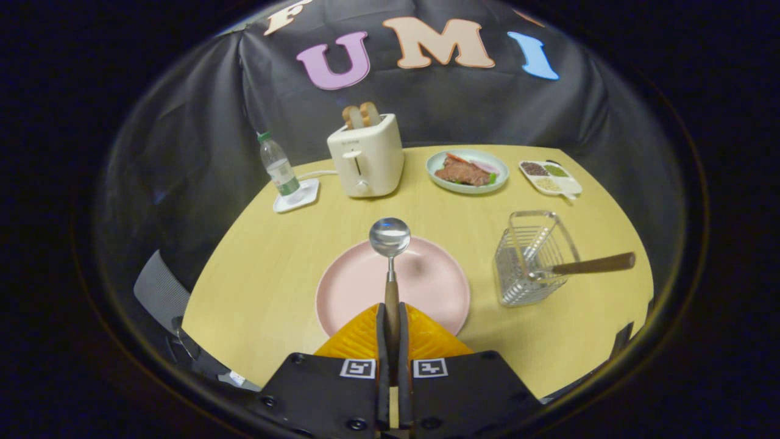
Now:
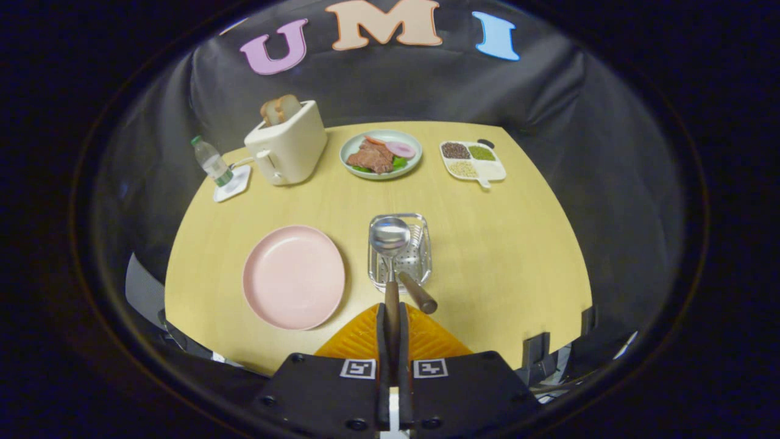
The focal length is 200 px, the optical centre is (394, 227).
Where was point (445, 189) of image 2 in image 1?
[537, 203]
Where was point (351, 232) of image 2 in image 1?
[454, 247]
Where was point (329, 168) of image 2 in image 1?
[415, 183]
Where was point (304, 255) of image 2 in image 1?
[404, 270]
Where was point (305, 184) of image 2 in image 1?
[390, 198]
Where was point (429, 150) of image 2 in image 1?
[510, 168]
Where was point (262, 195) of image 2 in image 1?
[337, 208]
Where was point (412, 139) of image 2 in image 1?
[492, 157]
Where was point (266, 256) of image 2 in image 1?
[349, 271]
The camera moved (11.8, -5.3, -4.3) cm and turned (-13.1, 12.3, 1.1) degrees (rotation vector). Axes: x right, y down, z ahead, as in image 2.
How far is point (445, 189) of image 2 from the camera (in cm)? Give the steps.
Match in image 1: (537, 203)
Lens distortion: too large to triangulate
Estimated depth ≈ 43.6 cm
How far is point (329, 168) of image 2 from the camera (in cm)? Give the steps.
Match in image 1: (415, 183)
Lens distortion: too large to triangulate
Estimated depth ≈ 48.5 cm
